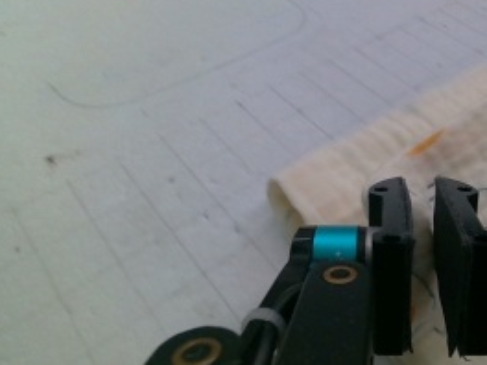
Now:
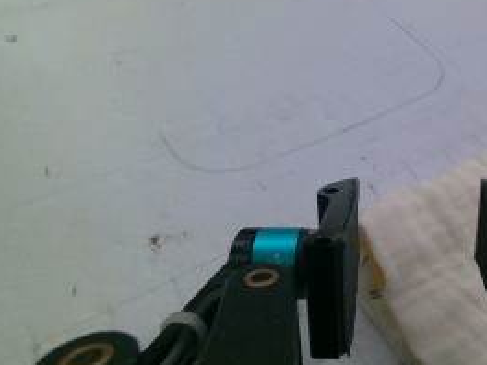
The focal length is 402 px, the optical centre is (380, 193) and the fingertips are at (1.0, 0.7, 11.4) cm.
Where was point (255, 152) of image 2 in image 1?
[138, 89]
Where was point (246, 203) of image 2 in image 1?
[131, 126]
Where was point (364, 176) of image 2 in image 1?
[234, 96]
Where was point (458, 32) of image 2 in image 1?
out of view
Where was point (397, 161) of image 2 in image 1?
[263, 84]
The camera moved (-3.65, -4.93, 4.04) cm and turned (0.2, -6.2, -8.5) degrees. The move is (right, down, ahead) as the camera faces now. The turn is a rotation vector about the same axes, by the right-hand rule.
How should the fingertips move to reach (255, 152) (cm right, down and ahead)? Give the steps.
In image 1: (138, 89)
Lens distortion: small
With the camera's turn undone = (138, 89) rotated by (-0.2, 6.2, 8.5) degrees = (210, 66)
Disparity in y = 66 - 152 = -86 px
Pixels from centre = 66 - 193 = -127 px
Depth = (focal length * move down - pixels from centre * move ahead) / disparity = (402 * (-4.93) - (-127) * 4.04) / (-86) = (-1981.86 - (-513.08)) / (-86) = -1468.78 / (-86) = 17.1 cm
Right of the camera = (x - centre x) * depth / focal length = (255 - 380) * 17.1 / 402 = -5.3 cm
Down from the camera = (y - centre y) * depth / focal length = (152 - 193) * 17.1 / 402 = -1.7 cm
From the fingertips = (right, down, depth) - fingertips = (-5.3, -1.7, 17.1) - (1.0, 0.7, 11.4) = (-6.3, -2.4, 5.7) cm
If I closed now, would that point be between the fingertips? no
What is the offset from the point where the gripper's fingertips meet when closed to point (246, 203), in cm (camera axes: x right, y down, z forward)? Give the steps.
In image 1: (131, 126)
Lens distortion: small
With the camera's turn undone = (131, 126) rotated by (-0.2, 6.2, 8.5) degrees = (199, 100)
Disparity in y = 100 - 203 = -103 px
Pixels from centre = 100 - 193 = -93 px
Depth = (focal length * move down - pixels from centre * move ahead) / disparity = (402 * (-4.93) - (-93) * 4.04) / (-103) = (-1981.86 - (-375.72)) / (-103) = -1606.14 / (-103) = 15.6 cm
Right of the camera = (x - centre x) * depth / focal length = (246 - 380) * 15.6 / 402 = -5.2 cm
Down from the camera = (y - centre y) * depth / focal length = (203 - 193) * 15.6 / 402 = 0.4 cm
From the fingertips = (right, down, depth) - fingertips = (-5.2, 0.4, 15.6) - (1.0, 0.7, 11.4) = (-6.2, -0.3, 4.2) cm
If I closed now, would that point be between the fingertips? no
